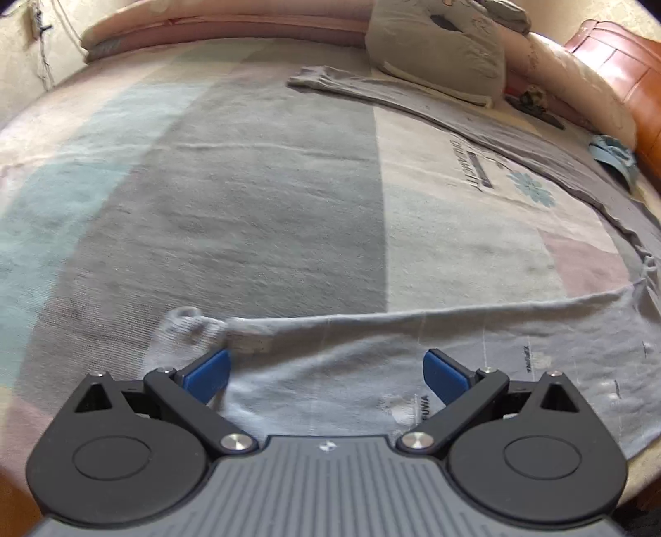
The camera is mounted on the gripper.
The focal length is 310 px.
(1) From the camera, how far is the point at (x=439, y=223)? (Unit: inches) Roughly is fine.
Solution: 9
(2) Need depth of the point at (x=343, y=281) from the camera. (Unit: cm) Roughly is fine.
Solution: 19
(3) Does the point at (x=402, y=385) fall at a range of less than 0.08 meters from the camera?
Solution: No
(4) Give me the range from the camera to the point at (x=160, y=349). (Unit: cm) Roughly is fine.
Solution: 15
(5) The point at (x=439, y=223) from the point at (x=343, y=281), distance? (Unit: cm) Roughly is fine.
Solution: 10
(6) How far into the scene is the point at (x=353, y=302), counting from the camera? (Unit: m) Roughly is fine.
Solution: 0.18
